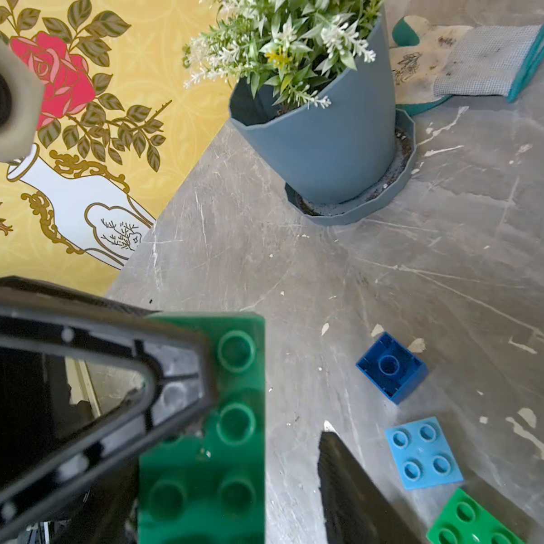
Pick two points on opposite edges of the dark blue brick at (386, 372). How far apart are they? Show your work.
Real size ≈ 3.0 cm
Edges: (375, 384), (408, 351)
Apparent size = √((408 − 375)² + (384 − 351)²) = 47 px
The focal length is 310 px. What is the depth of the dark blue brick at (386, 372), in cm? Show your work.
Depth = focal length × real size ÷ apparent size = 310 × 3.0 ÷ 47 = 19.8 cm
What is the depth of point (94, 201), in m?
0.54
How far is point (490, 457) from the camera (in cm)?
17.9
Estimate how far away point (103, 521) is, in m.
0.06
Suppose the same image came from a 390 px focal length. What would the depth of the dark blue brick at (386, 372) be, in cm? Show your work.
Depth = focal length × real size ÷ apparent size = 390 × 3.0 ÷ 47 = 24.9 cm
